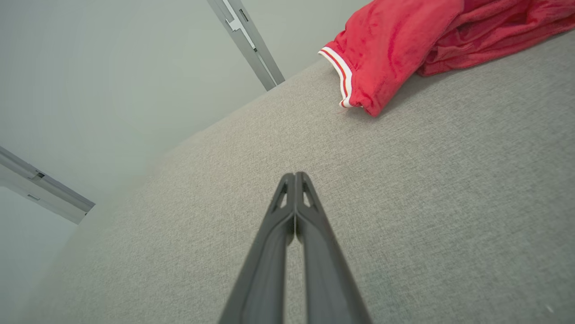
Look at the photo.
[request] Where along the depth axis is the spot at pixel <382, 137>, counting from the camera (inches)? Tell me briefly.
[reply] Approximately 8.3 inches.
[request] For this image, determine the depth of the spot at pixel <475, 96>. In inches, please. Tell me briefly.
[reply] Roughly 7.4 inches from the viewpoint.
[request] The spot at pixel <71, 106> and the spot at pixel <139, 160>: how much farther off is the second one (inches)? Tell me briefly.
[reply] By about 6.3 inches.
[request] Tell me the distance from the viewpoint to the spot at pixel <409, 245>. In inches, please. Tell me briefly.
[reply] The spot at pixel <409, 245> sits about 5.8 inches away.
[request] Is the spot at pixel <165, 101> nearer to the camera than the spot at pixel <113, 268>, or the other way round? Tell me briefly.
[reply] Looks like the spot at pixel <113, 268>.
